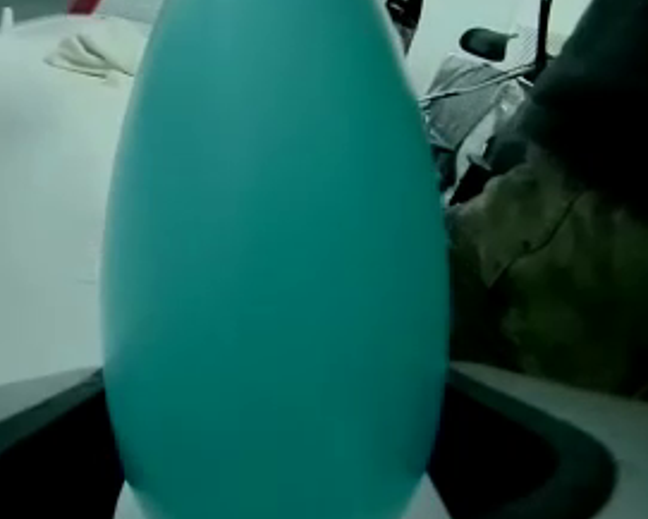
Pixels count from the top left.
Relative to the camera, the teal spray bottle at (273, 271) sits at a depth of 0.058 meters.
Along the camera's viewing axis, the spot at pixel (29, 65) is 0.388 meters out.
The camera's distance to the spot at pixel (522, 178) comes out to 0.195 meters.
The camera's distance to the spot at pixel (249, 347) comes out to 0.060 meters.
In this image, the depth of the spot at pixel (407, 125) is roughly 0.065 meters.
The distance from the camera to the spot at pixel (477, 161) is 1.553 meters.
